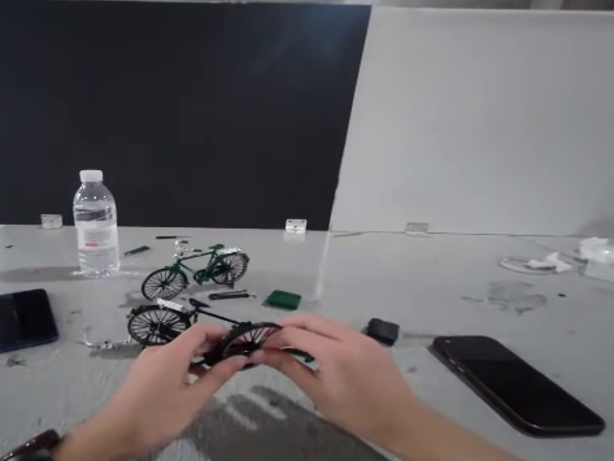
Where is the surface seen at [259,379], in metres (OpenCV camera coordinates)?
(-0.051, 0.201, 0.409)

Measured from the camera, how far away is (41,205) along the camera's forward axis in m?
0.83

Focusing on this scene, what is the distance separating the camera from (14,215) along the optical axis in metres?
0.81

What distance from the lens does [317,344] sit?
32.1cm

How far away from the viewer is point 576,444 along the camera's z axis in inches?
16.04

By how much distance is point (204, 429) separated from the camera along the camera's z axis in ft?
1.09

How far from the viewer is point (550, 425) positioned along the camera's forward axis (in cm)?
42.0

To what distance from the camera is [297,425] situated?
0.36 metres

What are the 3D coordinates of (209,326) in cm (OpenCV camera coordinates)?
(-8.4, 10.7, 32.8)

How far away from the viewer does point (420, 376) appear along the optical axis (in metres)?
0.46

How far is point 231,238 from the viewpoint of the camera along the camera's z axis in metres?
0.89
